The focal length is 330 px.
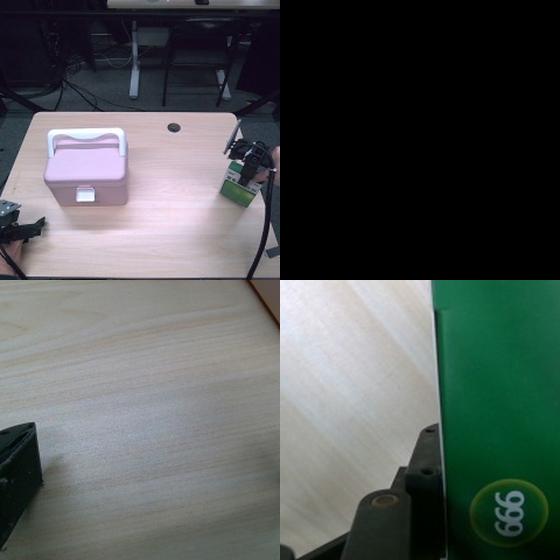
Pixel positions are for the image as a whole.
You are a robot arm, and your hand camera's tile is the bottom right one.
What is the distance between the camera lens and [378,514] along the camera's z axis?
0.072 m

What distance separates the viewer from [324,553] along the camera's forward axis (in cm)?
7.1

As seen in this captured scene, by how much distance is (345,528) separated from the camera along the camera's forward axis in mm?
260

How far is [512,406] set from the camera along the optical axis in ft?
0.211

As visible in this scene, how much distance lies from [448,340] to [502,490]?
0.113 feet

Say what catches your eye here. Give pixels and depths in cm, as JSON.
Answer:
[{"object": "green carton", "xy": [512, 400], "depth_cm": 6.4}]

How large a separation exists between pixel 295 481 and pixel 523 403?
0.220 meters

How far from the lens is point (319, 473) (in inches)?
9.68

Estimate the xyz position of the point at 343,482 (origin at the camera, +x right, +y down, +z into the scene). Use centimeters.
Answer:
(-5.5, 4.6, 24.7)

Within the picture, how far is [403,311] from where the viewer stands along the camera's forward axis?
208 millimetres

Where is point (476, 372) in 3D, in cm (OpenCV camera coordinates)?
(1.1, -0.9, 6.3)

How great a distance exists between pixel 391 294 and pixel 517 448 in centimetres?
16.5

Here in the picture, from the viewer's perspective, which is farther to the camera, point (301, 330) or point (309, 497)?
point (309, 497)

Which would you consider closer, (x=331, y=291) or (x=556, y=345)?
(x=556, y=345)

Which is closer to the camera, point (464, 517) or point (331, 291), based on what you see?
point (464, 517)

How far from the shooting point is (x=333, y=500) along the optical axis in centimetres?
25.3

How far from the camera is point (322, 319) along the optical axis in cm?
21.2
